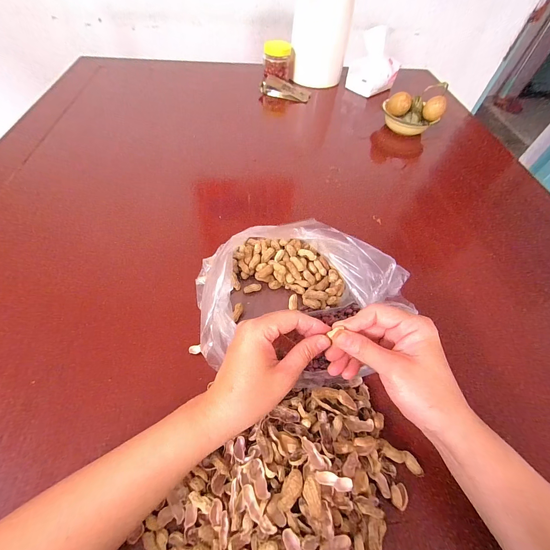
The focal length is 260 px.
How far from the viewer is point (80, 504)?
18.0cm

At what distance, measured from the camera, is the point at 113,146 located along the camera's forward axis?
27.36 inches

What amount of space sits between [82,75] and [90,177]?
33.1cm

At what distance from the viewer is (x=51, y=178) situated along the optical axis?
54.2 cm

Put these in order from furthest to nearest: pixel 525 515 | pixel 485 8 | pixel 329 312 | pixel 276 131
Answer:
pixel 485 8 > pixel 276 131 > pixel 329 312 > pixel 525 515

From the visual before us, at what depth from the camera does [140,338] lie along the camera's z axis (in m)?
0.722

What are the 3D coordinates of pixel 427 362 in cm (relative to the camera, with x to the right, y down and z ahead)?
(12.2, 7.0, 20.9)

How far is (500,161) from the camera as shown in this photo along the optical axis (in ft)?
2.175

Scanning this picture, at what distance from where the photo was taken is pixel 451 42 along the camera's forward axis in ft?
3.822

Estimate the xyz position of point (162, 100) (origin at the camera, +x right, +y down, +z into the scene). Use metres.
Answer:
(-0.338, -0.525, 0.780)

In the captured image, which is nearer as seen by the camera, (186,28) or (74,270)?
(74,270)

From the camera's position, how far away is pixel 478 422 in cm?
20.5

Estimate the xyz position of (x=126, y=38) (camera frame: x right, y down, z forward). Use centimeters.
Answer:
(-63.2, -100.4, 110.3)

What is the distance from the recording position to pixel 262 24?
112.7cm

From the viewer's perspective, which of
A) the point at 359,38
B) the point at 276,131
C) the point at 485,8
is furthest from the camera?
the point at 485,8

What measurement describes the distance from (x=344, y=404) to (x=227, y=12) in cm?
152.2

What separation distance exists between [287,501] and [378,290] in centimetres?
20.8

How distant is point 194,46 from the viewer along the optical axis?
115.8 cm

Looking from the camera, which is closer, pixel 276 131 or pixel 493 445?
pixel 493 445

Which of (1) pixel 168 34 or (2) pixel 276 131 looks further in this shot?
(1) pixel 168 34

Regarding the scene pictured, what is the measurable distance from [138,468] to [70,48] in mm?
1650

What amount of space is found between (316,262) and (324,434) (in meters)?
0.209

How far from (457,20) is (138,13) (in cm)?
134.6
